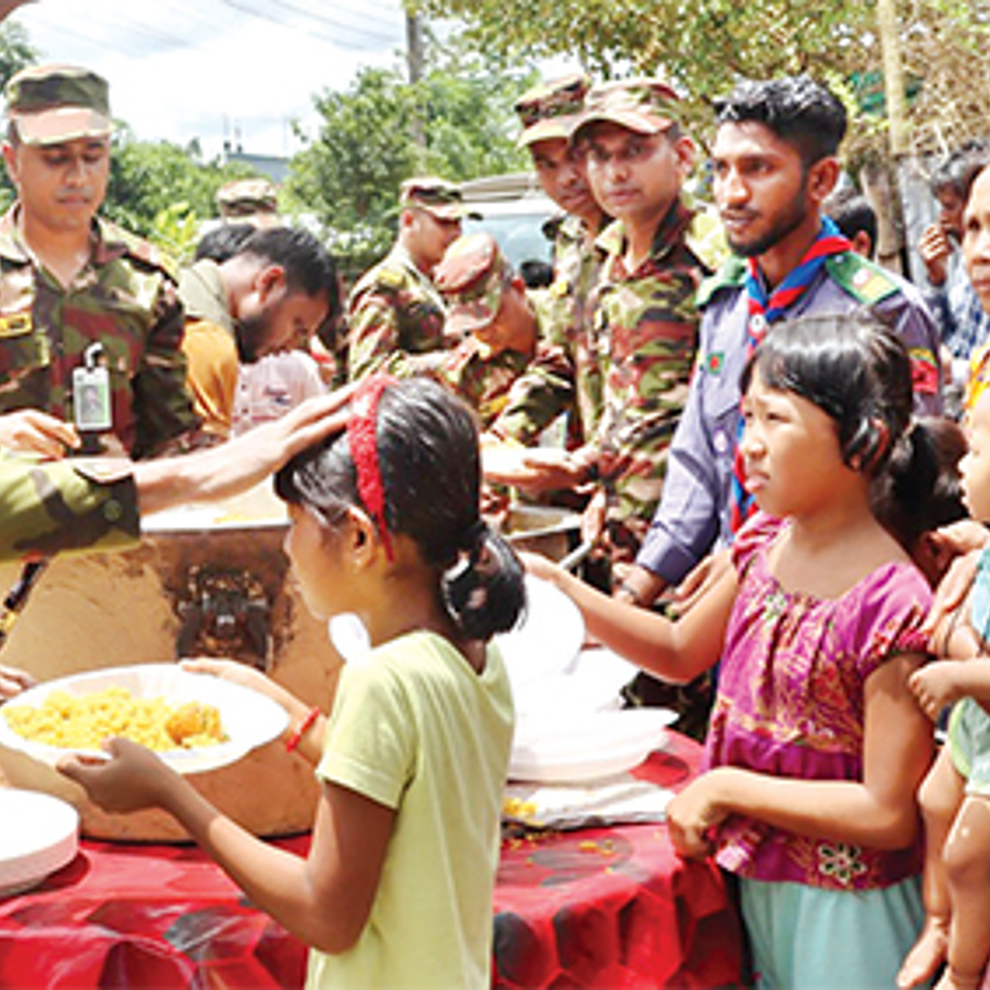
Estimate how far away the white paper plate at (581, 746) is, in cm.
268.4
